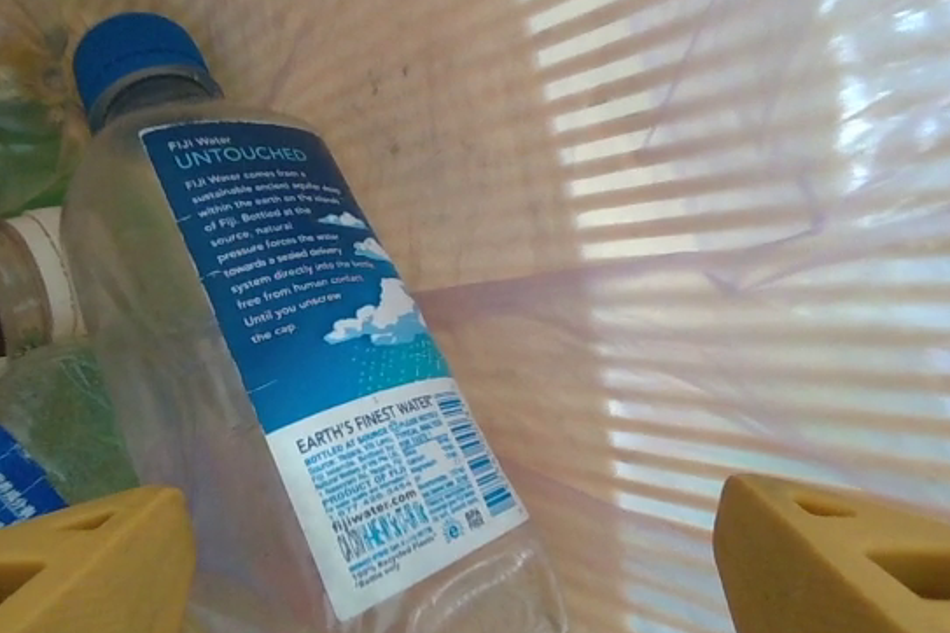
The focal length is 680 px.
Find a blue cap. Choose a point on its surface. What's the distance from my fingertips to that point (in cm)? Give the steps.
Where the fingertips would meet: at (446, 508), depth ~ 9.4 cm
Blue cap: at (126, 44), depth ~ 15.7 cm
Ahead = object depth - fingertip depth = 15.7 - 9.4 = 6.3 cm
Right of the fingertips ~ -7.4 cm
Down from the fingertips ~ -8.4 cm
Distance = sqrt(ahead**2 + right**2 + down**2) = sqrt(6.3**2 + (-7.4)**2 + (-8.4)**2) = 12.8 cm
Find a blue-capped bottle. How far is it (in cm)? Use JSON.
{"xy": [282, 387], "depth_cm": 10.6}
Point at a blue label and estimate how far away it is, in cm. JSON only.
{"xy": [396, 483], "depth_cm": 10.3}
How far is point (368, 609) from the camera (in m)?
0.093
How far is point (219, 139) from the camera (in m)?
0.129
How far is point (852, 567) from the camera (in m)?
0.065
